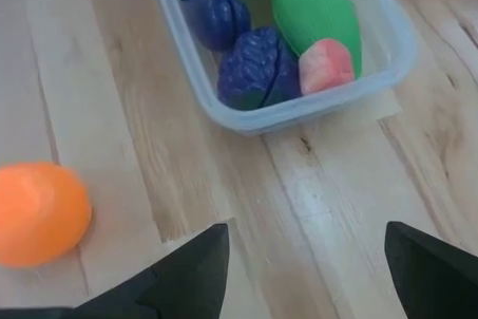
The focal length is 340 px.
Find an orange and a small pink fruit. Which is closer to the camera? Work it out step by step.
Orange: at (24, 207), depth ~ 15.3 cm
Small pink fruit: at (327, 69), depth ~ 17.4 cm
Depths: 15.3 < 17.4
Answer: orange
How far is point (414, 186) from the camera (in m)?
0.22
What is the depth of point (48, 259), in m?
0.17
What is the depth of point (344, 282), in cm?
19.6
